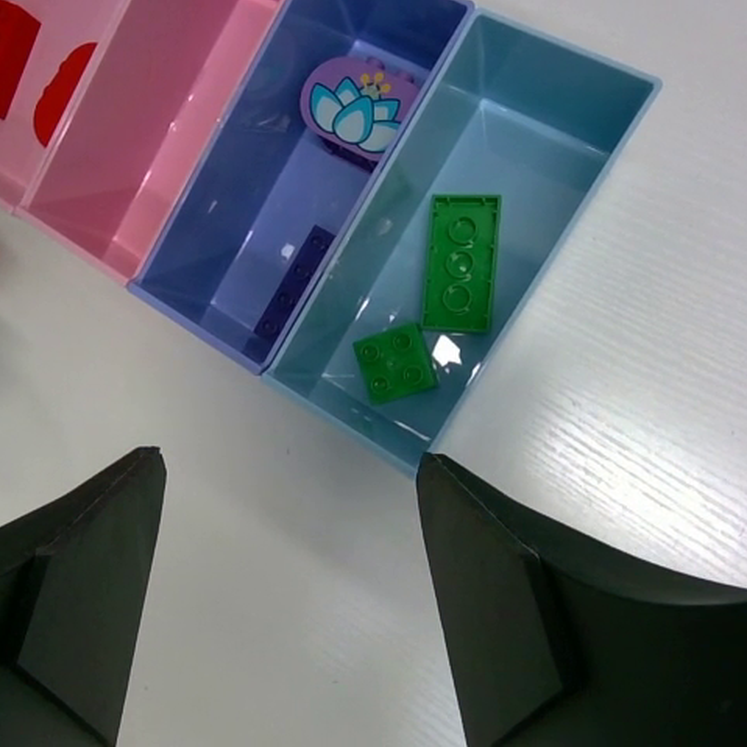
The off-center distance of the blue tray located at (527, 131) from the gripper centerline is 11.4 cm to the right.
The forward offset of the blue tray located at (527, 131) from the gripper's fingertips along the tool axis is 19.5 cm.
